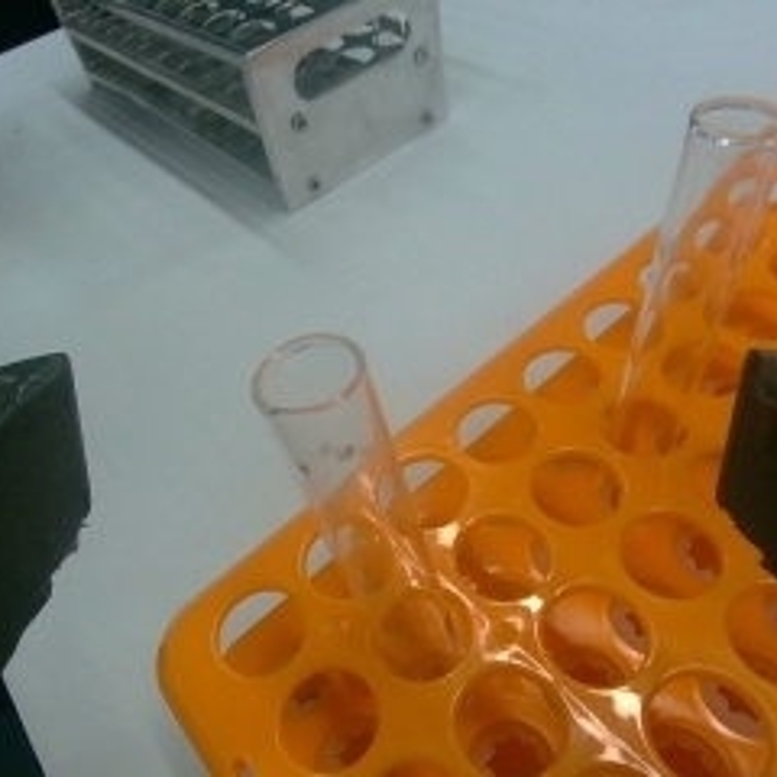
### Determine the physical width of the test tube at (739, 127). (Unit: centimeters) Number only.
1.5

